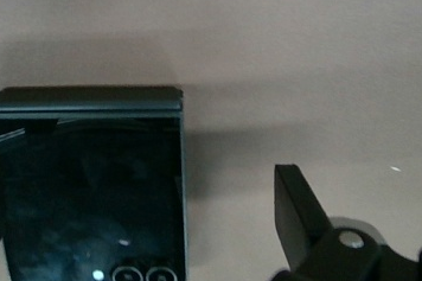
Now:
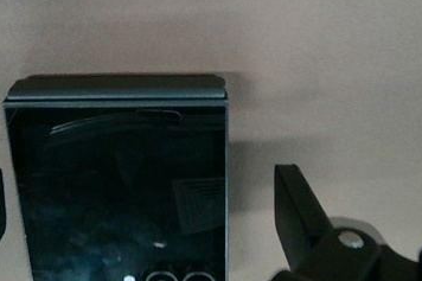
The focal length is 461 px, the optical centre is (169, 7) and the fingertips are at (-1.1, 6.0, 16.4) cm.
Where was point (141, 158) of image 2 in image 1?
[105, 163]
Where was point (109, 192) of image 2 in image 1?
[77, 194]
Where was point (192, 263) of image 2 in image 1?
[155, 259]
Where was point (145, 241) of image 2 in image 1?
[111, 239]
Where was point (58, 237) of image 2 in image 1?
[32, 236]
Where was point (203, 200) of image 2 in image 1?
[162, 202]
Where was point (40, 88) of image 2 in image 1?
[13, 100]
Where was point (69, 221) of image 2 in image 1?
[41, 221]
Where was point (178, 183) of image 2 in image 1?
[139, 185]
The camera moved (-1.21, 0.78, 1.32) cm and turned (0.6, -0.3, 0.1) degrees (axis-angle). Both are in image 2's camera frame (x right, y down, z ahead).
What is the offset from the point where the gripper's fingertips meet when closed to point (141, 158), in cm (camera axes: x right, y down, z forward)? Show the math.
Same point in image 1: (105, 163)
Lens distortion: small
Corrected for the turn = (105, 163) rotated by (-0.6, 0.3, -0.1) degrees = (108, 168)
Disparity in x = 108 − 141 = -33 px
Pixels from centre = 108 − 169 = -61 px
Depth = (focal length × move right − pixels from centre × move ahead) / disparity = (461 × (-1.21) − (-61) × 1.32) / (-33) = (-557.81 − (-80.52)) / (-33) = -477.29 / (-33) = 14.5 cm
Right of the camera = (x − centre x) × depth / focal length = (141 − 169) × 14.5 / 461 = -0.9 cm
Down from the camera = (y − centre y) × depth / focal length = (158 − 7) × 14.5 / 461 = 4.7 cm
Offset = (right, down, depth) − fingertips = (-0.9, 4.7, 14.5) − (-1.1, 6.0, 16.4) = (0.2, -1.3, -1.9) cm
If I closed now, would that point be between the fingertips? maybe
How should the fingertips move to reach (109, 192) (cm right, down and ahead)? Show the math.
Same point in image 1: (77, 194)
Lens distortion: small
Corrected for the turn = (77, 194) rotated by (-0.6, 0.3, -0.1) degrees = (79, 200)
Disparity in x = 79 − 109 = -30 px
Pixels from centre = 79 − 169 = -90 px
Depth = (focal length × move right − pixels from centre × move ahead) / disparity = (461 × (-1.21) − (-90) × 1.32) / (-30) = (-557.81 − (-118.8)) / (-30) = -439.01 / (-30) = 14.6 cm
Right of the camera = (x − centre x) × depth / focal length = (109 − 169) × 14.6 / 461 = -1.9 cm
Down from the camera = (y − centre y) × depth / focal length = (192 − 7) × 14.6 / 461 = 5.9 cm
Offset = (right, down, depth) − fingertips = (-1.9, 5.9, 14.6) − (-1.1, 6.0, 16.4) = (-0.8, -0.1, -1.8) cm
If I closed now, would that point be between the fingertips? yes
